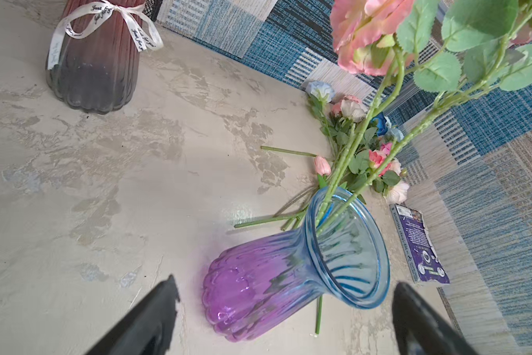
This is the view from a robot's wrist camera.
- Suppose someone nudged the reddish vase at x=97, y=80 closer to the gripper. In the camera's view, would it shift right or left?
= right
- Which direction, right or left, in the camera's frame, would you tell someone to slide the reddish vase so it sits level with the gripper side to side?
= right
